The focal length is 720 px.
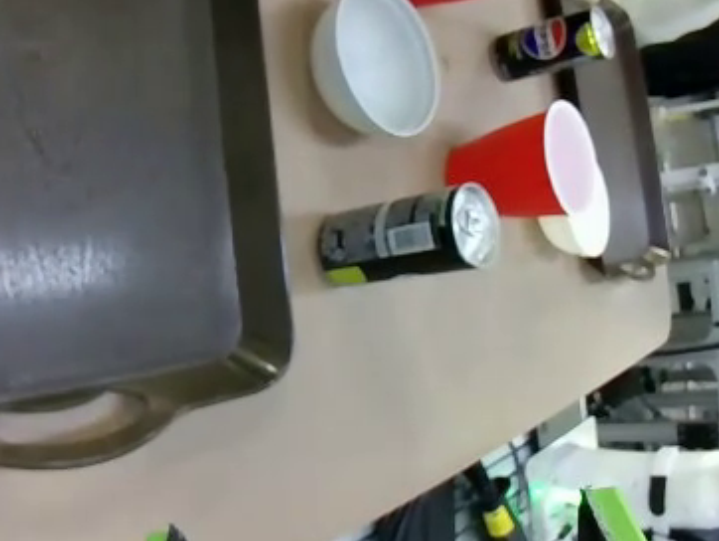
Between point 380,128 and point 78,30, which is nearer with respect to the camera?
point 78,30

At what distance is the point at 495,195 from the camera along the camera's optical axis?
1.914 feet

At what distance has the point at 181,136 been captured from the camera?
16.14 inches

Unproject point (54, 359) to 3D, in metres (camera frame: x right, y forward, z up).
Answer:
(-0.153, 0.339, -0.045)

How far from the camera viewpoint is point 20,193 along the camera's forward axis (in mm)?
329

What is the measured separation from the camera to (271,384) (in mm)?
416

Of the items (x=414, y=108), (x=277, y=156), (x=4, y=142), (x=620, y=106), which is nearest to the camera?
(x=4, y=142)

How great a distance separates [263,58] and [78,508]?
0.28 metres

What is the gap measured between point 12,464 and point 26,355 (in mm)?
58

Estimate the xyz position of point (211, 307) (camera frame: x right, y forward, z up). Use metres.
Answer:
(-0.088, 0.421, -0.022)

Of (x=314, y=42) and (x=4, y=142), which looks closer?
(x=4, y=142)

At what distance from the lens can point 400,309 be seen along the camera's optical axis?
22.38 inches

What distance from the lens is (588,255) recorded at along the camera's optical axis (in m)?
0.80

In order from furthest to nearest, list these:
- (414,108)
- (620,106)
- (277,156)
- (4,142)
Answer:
(620,106)
(414,108)
(277,156)
(4,142)

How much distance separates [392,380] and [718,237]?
110.17 inches

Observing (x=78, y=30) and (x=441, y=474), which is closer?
(x=78, y=30)

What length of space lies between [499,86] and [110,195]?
0.47 meters

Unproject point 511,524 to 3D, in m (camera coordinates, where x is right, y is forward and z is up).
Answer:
(0.203, 0.905, -0.337)

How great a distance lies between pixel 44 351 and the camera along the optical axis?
13.23 inches

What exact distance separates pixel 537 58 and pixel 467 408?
1.119 feet

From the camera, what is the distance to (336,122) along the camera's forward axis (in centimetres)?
51.7

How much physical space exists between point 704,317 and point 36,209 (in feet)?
9.58

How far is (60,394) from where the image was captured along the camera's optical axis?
340 mm
